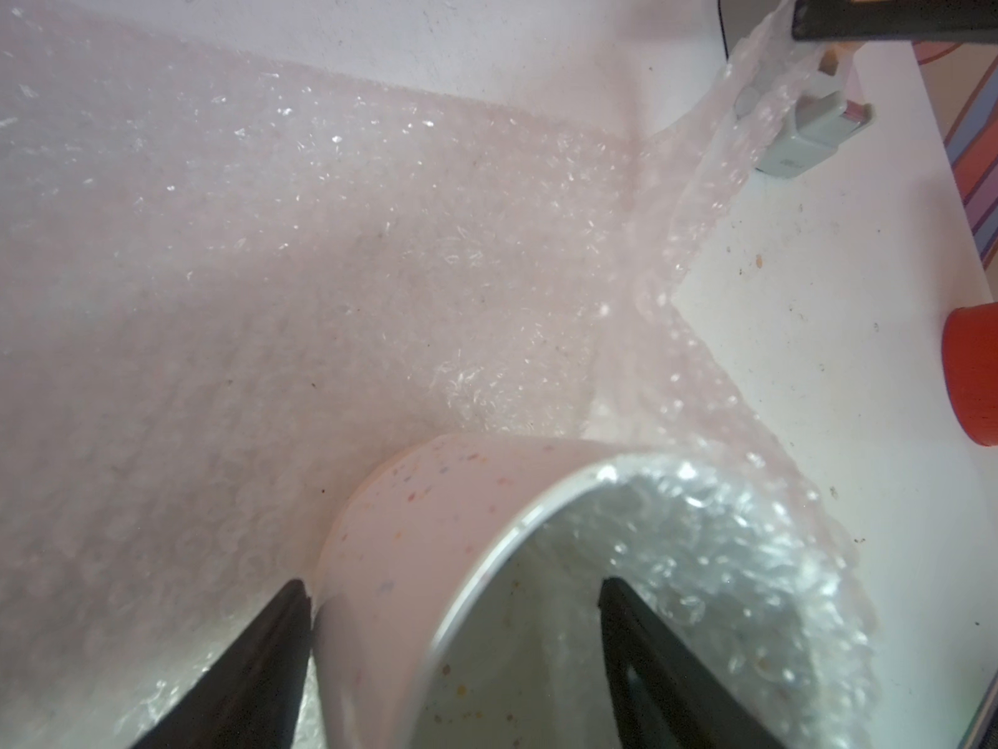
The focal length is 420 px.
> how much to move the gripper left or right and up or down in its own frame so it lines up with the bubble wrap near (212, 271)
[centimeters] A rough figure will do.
left by 7 / up by 5
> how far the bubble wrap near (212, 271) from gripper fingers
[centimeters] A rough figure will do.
11
